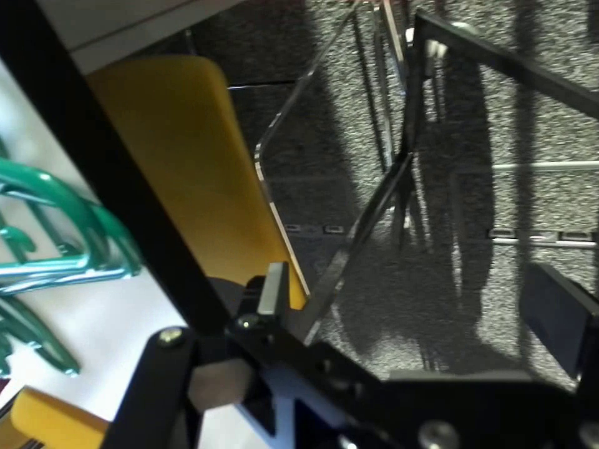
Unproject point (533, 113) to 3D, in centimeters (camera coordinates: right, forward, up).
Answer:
(43.3, 77.0, 20.5)

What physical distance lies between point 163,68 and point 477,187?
0.684 metres

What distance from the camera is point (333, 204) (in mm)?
1148

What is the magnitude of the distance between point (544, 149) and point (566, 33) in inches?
8.29

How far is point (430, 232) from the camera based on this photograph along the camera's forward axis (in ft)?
3.463

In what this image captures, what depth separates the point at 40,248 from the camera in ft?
0.797

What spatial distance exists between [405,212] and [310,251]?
1.325 feet

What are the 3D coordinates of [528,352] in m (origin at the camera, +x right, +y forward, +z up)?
(0.636, 1.160, -0.357)

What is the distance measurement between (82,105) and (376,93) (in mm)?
782

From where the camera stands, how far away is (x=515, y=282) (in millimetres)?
1027

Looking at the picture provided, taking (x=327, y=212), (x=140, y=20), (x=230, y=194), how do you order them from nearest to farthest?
(x=140, y=20), (x=230, y=194), (x=327, y=212)

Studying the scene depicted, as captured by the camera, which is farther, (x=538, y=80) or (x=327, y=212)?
(x=327, y=212)

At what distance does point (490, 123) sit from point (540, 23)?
0.190 m

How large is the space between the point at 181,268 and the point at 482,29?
72.9 centimetres

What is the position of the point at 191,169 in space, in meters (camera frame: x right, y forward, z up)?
(-0.152, 0.615, 0.078)

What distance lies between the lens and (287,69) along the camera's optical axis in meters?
0.960

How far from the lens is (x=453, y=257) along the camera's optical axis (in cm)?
107.0

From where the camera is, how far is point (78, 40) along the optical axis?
267 millimetres

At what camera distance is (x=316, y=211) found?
1.197m

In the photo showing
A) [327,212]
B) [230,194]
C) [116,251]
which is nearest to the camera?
[116,251]

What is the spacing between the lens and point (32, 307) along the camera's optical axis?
34.2 centimetres

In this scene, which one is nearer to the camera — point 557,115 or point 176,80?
point 176,80

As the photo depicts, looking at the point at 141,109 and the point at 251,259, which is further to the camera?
the point at 251,259
